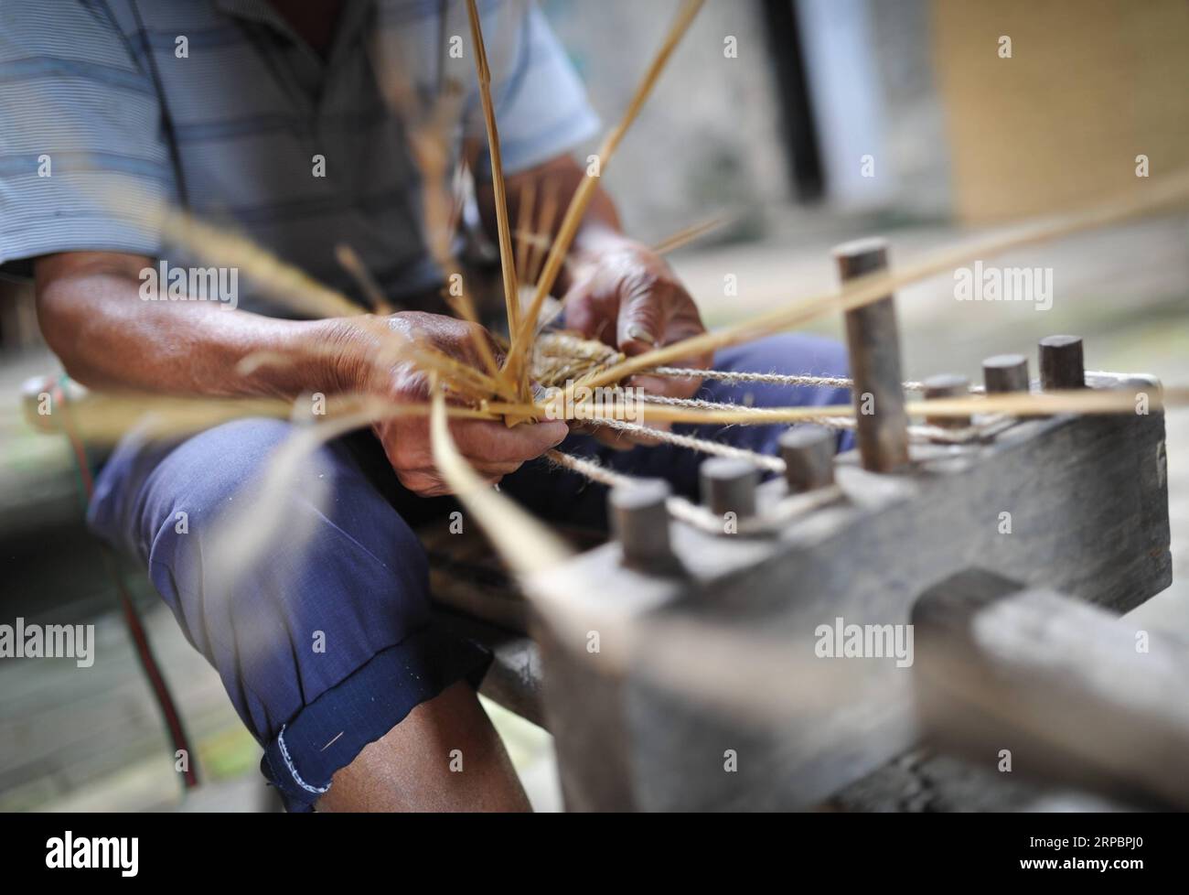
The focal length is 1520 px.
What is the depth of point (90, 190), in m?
1.256
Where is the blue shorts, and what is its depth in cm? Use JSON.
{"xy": [357, 562], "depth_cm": 107.8}
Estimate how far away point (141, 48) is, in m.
1.350
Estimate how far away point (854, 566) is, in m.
0.864
